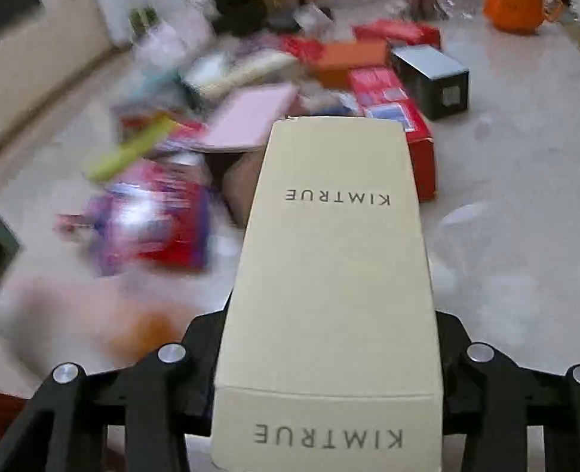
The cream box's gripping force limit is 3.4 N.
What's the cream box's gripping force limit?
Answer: The cream box's gripping force limit is 3.4 N.
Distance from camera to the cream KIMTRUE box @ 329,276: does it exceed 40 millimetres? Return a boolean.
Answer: true
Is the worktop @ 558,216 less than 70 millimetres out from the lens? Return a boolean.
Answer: false
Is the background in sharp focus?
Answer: No, it's blurry.
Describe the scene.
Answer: A cream box printed with KIMTRUE is in the foreground, between the dark parts of a gripper. Behind it, a blurry jumble of colorful boxes and packages is spread over a pale surface.
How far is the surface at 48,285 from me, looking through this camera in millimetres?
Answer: I'd say 243 millimetres.
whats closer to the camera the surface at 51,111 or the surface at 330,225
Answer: The surface at 330,225 is nearer.
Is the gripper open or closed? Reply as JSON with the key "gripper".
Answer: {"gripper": "closed around a box"}
